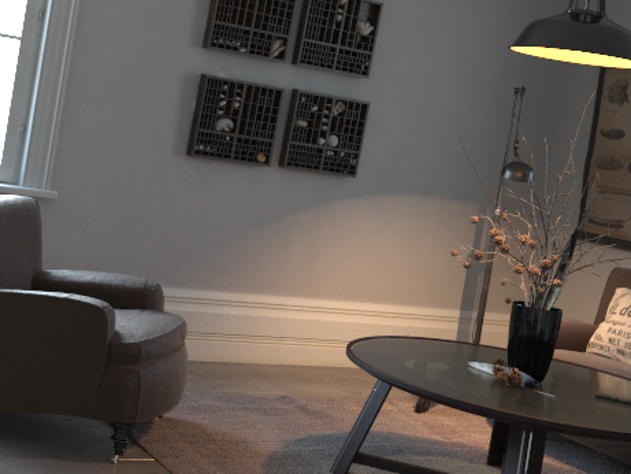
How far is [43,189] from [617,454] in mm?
2753

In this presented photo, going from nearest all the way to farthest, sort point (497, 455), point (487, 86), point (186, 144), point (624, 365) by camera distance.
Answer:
point (497, 455) < point (624, 365) < point (186, 144) < point (487, 86)

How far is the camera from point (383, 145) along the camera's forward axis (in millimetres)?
6713

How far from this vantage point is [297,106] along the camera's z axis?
20.7 ft

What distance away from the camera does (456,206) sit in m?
7.07

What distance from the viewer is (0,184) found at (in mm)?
5514

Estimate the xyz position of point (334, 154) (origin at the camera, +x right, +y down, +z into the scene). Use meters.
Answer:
(0.10, -0.44, 6.50)

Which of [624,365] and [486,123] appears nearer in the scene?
[624,365]

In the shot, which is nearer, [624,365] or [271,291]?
[624,365]

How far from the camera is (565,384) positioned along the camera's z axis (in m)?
4.59

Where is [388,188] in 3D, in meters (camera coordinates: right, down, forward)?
(0.40, -0.27, 6.78)

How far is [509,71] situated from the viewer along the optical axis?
7.13 m

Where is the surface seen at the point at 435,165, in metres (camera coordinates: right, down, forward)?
(0.68, -0.41, 6.93)

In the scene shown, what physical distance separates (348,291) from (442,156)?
95 cm

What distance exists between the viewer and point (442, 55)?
6836 mm

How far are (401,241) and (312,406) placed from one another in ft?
5.41

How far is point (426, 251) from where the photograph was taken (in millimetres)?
6999

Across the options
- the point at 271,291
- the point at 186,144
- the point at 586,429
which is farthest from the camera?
the point at 271,291

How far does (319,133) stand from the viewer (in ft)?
20.9

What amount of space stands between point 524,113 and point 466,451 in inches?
102

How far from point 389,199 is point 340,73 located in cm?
81

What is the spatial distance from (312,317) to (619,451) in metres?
1.98
